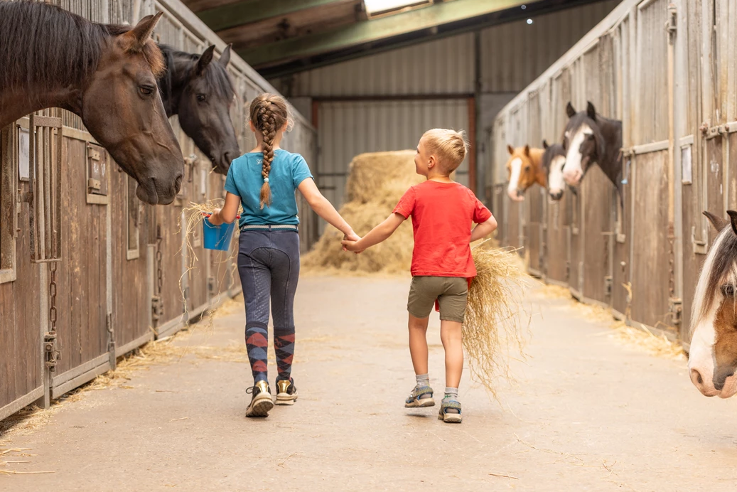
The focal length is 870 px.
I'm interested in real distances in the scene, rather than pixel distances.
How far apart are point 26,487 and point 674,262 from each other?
14.7ft

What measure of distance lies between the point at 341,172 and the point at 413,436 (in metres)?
17.9

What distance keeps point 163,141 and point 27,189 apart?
0.64 metres

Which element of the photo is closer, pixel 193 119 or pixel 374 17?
pixel 193 119

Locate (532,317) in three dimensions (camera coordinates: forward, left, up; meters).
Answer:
(7.64, -1.44, -0.62)

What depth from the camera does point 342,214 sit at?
571 inches

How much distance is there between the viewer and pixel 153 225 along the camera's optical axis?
5854 mm

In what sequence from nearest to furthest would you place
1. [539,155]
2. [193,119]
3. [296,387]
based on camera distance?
[296,387] < [193,119] < [539,155]

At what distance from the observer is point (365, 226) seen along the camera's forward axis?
1367 centimetres

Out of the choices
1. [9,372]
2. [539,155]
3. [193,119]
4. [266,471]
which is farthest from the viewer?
[539,155]

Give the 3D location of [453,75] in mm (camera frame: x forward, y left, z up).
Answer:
(20534, -1983, 3992)

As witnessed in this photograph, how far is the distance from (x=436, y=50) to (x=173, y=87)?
15.8m

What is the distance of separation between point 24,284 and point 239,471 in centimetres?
140

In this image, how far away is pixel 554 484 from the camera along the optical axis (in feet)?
9.03

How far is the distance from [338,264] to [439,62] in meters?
8.25

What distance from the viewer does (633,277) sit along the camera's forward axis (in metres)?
6.88

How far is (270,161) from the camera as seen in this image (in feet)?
12.4

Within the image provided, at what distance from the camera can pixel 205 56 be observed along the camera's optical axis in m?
5.23

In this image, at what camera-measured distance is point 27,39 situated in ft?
10.9

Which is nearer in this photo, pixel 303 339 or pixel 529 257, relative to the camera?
pixel 303 339

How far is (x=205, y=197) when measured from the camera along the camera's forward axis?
25.3 feet

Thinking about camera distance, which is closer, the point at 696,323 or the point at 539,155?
the point at 696,323

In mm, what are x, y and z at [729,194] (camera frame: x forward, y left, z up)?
(4739, -1954, 279)
